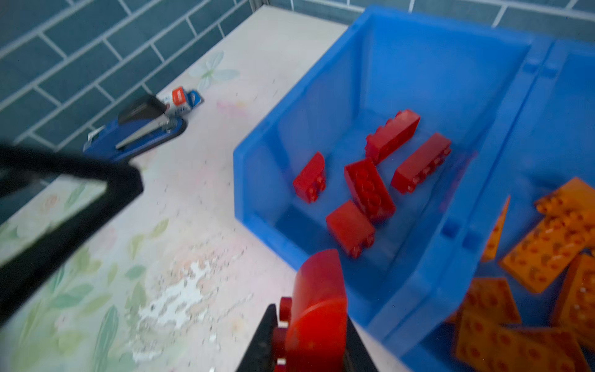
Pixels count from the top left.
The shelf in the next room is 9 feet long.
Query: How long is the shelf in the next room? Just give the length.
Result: 9 feet
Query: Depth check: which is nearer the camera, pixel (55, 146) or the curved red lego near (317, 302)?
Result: curved red lego near (317, 302)
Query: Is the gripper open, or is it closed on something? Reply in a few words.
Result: Closed on something
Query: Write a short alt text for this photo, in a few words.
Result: Gripper holding a red brick by blue bins
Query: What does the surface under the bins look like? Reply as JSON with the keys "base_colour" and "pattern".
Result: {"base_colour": "white", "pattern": "green leaves"}
